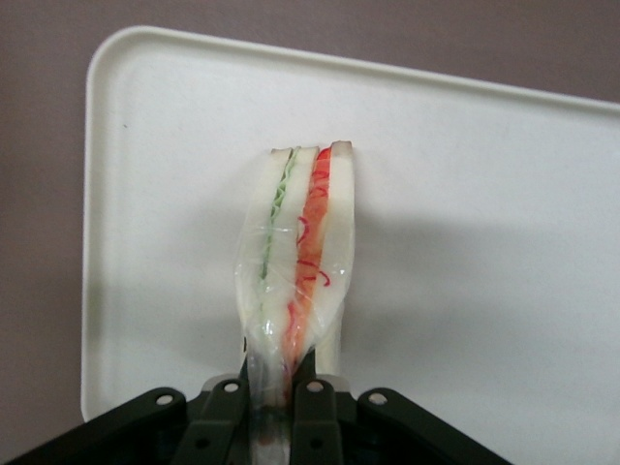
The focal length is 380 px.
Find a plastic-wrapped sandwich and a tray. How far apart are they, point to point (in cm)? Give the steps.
Plastic-wrapped sandwich: at (295, 249), depth ≈ 14.4 cm
Tray: at (482, 310), depth ≈ 23.3 cm
Gap across the image ≈ 12.0 cm
Depth gap = 23.3 - 14.4 = 8.9 cm
Straight-line distance = sqrt(gap across the image^2 + depth gap^2) = sqrt(12.0^2 + 8.9^2) = 14.9 cm
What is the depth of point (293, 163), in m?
0.186
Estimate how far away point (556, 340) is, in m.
0.236
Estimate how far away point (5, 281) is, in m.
0.241
